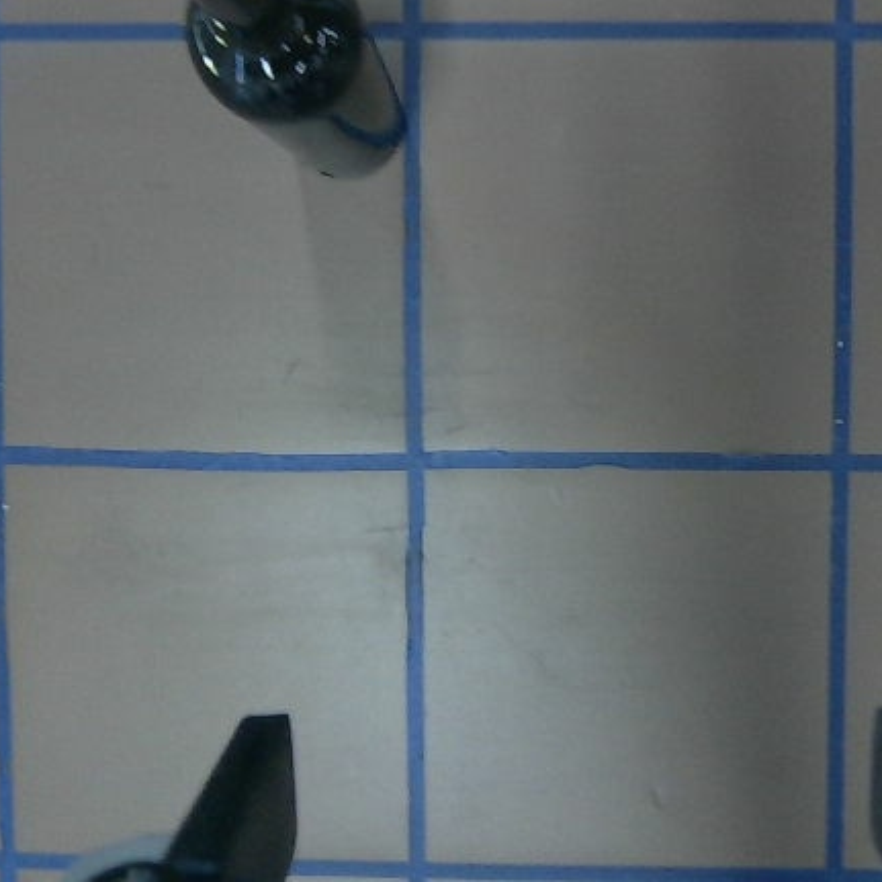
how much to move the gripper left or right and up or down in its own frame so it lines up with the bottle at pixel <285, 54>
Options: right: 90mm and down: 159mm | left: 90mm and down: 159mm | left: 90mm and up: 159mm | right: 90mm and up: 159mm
left: 90mm and up: 159mm
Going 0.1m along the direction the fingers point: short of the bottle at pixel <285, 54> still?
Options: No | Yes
Yes
